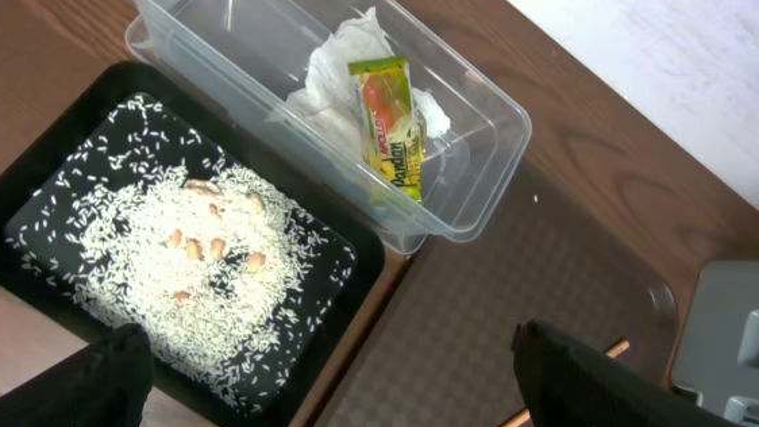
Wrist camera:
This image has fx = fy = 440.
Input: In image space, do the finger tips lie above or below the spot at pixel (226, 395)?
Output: The finger tips appear above the spot at pixel (226, 395) in the image.
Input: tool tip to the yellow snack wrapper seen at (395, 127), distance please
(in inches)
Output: Distance is 12.6 in.
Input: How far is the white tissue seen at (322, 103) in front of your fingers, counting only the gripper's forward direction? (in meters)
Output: 0.327 m in the pointing direction.
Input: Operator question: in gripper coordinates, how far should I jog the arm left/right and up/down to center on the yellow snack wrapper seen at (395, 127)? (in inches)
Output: Move the gripper 2.3 in right and 2.0 in down.
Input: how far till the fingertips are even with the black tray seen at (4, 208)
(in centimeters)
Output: Close to 21.7 cm.
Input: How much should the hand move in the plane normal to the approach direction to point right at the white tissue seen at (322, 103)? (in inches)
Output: Aligning the claw with the white tissue seen at (322, 103) in the gripper's frame takes 0.3 in left and 1.3 in down.
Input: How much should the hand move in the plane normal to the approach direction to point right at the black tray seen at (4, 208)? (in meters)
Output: To line the gripper up with the black tray seen at (4, 208) in its own frame, it should move 0.246 m left and 0.085 m down.
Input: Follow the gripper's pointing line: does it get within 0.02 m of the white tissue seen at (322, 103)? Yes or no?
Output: no
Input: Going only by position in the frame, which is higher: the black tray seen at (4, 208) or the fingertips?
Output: The black tray seen at (4, 208) is higher in the frame.
